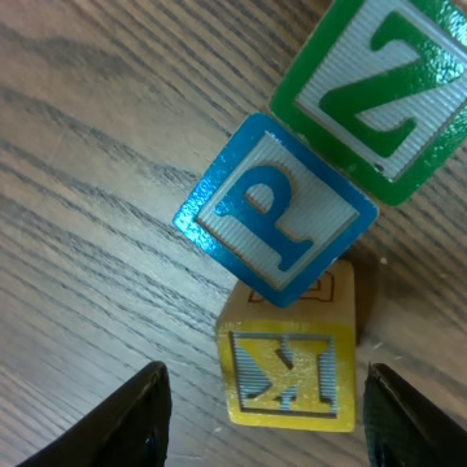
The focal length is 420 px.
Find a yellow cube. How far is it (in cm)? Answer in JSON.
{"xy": [287, 345], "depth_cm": 8.9}
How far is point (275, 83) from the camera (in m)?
0.100
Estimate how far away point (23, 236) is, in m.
0.130
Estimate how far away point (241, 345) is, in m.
0.091
